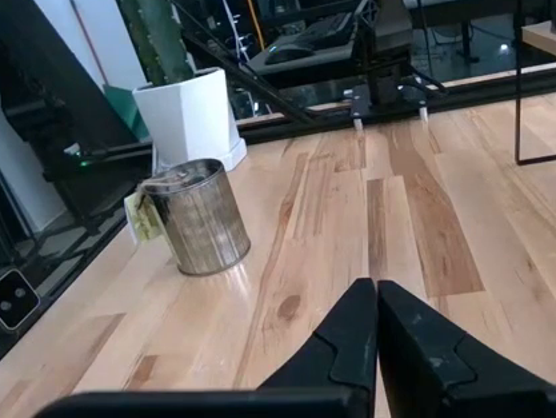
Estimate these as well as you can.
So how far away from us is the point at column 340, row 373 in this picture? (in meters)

It's about 0.060m away.

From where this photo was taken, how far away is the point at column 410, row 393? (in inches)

It's 2.8in away.

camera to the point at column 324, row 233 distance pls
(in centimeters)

Roughly 44.4cm.

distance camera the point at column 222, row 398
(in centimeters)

It's about 3.6cm away.

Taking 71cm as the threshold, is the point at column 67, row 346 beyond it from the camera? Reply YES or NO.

NO.

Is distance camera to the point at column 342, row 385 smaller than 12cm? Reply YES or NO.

YES.

